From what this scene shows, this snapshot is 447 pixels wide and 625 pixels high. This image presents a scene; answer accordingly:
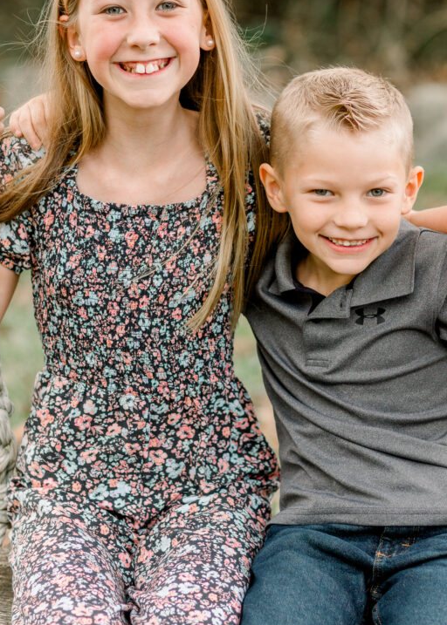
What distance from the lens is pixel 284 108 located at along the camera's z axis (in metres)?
2.24

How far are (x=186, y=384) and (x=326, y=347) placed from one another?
13.3 inches

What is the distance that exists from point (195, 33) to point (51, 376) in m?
0.84

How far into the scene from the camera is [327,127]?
2123mm

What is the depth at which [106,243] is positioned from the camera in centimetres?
236

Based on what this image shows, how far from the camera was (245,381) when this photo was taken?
4.81 m

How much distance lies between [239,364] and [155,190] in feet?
8.71

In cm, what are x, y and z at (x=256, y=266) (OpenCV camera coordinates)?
(8, -11, 242)

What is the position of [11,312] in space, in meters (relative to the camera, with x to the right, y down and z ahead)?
(-1.22, 0.00, 6.07)

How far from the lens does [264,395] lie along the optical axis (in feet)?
15.6

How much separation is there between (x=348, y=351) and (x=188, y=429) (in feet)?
1.36

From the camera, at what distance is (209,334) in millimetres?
2387

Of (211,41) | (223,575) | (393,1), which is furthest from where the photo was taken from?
(393,1)

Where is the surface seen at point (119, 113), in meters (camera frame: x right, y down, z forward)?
(-0.24, -0.46, 2.40)

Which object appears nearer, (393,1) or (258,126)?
(258,126)

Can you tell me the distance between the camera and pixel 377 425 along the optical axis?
2191mm

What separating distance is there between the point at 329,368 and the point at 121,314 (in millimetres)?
483

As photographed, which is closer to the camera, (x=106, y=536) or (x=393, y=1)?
(x=106, y=536)

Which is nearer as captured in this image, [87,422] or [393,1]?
[87,422]

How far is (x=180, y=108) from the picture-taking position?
2487 millimetres

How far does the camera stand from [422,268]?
2.22m

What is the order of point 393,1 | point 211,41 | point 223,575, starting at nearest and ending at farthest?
point 223,575 < point 211,41 < point 393,1

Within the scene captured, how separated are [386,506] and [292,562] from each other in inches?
8.7
